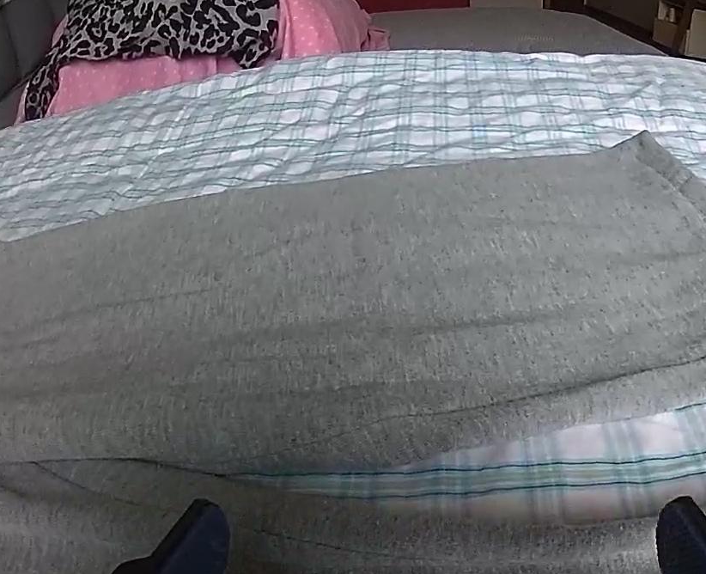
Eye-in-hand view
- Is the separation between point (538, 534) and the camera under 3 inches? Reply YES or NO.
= NO
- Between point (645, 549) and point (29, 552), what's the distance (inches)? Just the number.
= 8.6
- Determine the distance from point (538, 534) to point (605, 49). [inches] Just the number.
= 70.4
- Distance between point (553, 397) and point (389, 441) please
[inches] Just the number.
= 2.6
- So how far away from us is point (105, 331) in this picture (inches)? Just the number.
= 10.6
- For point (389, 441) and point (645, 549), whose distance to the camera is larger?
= point (389, 441)
